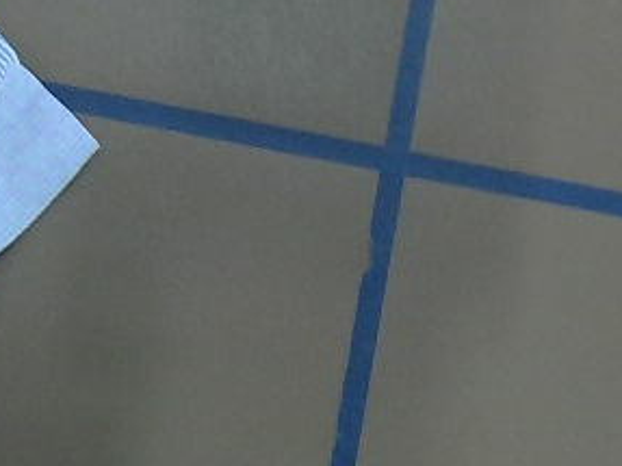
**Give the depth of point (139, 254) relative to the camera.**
Measured from the camera, point (139, 254) is 38.2 cm away.

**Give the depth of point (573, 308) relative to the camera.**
Measured from the camera, point (573, 308) is 39.6 cm away.

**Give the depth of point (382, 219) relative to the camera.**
Measured from the camera, point (382, 219) is 39.5 cm away.

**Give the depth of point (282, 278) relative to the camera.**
Measured from the camera, point (282, 278) is 38.6 cm away.

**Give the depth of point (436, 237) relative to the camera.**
Measured from the camera, point (436, 237) is 39.6 cm away.

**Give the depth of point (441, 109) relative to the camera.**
Measured from the camera, point (441, 109) is 40.6 cm away.

